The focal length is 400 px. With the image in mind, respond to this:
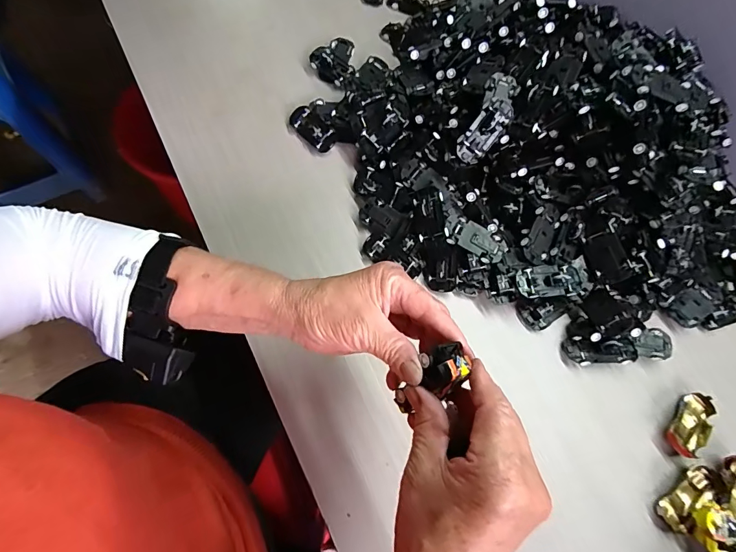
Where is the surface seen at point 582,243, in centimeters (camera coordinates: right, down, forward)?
(21.5, -3.3, 41.5)

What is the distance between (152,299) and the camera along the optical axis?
286 mm

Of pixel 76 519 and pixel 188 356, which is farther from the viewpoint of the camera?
pixel 188 356

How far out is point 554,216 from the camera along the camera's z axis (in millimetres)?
420

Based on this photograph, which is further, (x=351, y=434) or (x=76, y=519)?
(x=351, y=434)

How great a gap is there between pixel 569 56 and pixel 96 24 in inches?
74.68

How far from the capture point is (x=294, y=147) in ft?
1.54

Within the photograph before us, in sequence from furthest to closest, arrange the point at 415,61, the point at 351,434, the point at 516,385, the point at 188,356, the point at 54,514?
the point at 415,61 → the point at 516,385 → the point at 351,434 → the point at 188,356 → the point at 54,514

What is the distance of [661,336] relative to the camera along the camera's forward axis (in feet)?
1.35

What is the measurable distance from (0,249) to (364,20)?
0.50 m

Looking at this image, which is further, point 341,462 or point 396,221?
point 396,221

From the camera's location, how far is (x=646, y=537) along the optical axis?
364mm

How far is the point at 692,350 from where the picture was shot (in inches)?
16.61

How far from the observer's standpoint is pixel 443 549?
19.9cm

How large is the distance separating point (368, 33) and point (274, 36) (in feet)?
0.41

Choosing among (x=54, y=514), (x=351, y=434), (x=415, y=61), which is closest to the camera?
(x=54, y=514)

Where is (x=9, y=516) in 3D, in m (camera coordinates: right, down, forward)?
(-0.154, 0.103, 0.170)

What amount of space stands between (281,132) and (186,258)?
23.8 centimetres

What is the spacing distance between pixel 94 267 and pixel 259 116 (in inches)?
10.97

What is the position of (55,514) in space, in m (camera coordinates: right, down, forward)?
(-0.144, 0.109, 0.184)

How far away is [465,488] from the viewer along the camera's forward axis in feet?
0.67

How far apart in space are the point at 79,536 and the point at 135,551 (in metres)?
0.04

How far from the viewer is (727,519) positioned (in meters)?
0.35
